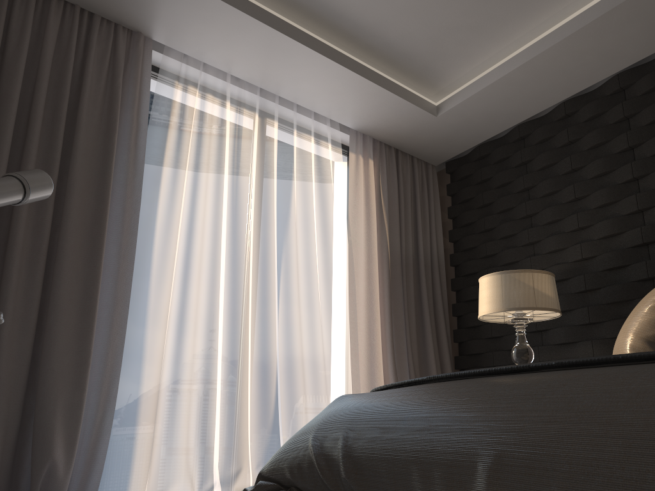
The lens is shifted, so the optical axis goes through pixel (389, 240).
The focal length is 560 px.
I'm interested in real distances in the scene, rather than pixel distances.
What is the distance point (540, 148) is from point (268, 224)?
194 cm

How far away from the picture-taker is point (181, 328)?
2935 millimetres

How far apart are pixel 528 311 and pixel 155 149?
2323 millimetres

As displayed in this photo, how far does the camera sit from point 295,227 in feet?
11.8

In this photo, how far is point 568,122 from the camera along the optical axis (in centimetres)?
378

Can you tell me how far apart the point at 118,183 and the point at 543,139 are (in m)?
2.69

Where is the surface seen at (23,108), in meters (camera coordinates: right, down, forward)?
(-1.70, -0.61, 2.61)

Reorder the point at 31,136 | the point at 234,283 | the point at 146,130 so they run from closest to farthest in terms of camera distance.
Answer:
the point at 31,136 < the point at 146,130 < the point at 234,283

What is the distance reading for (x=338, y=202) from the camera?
13.0 ft

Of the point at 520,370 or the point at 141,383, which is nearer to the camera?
the point at 520,370

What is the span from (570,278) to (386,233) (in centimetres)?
132

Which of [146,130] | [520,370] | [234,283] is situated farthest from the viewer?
[234,283]

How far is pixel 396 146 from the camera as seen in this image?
4.44 metres

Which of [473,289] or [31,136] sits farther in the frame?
[473,289]

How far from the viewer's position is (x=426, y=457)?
1.13 m

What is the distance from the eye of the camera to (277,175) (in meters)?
3.64

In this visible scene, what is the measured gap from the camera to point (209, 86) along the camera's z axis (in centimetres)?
334

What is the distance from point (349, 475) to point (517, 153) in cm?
317

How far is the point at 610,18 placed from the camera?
9.84 ft

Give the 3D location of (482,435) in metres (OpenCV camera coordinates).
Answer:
(0.17, 0.36, 1.05)

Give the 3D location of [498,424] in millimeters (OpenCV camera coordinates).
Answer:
(200, 340, 1034)

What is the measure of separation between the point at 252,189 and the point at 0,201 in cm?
157

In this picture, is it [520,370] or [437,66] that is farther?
[437,66]
